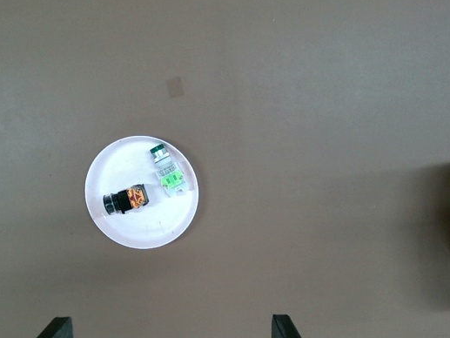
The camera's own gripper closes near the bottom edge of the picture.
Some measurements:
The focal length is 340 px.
Query: Measure how far the switch near column 129, row 199 is from the gripper's fingertips.
Result: about 388 millimetres
